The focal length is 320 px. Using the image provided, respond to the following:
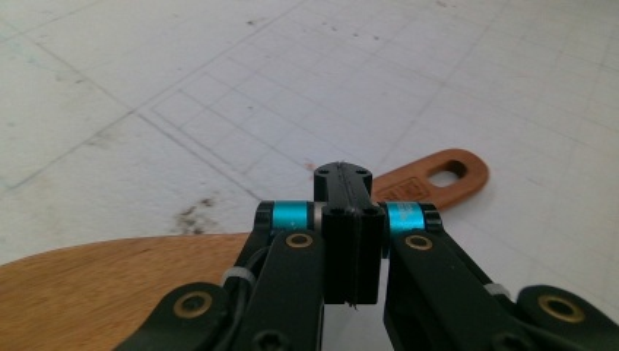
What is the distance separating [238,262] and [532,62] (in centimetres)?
22.4

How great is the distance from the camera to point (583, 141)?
161 mm

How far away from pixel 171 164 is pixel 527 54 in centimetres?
22.7

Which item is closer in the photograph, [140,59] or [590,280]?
[590,280]

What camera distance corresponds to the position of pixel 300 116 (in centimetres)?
17.0

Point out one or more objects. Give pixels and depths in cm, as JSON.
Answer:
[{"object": "blade", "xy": [110, 285], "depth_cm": 8.3}]

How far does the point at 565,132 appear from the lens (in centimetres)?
16.5

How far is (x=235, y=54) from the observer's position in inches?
7.97

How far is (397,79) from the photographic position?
0.619ft

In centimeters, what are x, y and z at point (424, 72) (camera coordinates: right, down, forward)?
(7.0, -6.3, 19.3)

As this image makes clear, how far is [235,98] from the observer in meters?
0.178

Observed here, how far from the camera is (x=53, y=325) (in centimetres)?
7.9

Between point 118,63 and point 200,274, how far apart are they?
173mm

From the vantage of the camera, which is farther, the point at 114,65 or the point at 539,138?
the point at 114,65

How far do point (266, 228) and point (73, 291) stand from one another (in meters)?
0.055

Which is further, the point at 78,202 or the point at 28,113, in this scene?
the point at 28,113

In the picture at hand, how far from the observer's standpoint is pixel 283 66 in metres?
0.196

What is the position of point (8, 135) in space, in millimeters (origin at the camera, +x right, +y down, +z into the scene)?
(-155, -21, 161)
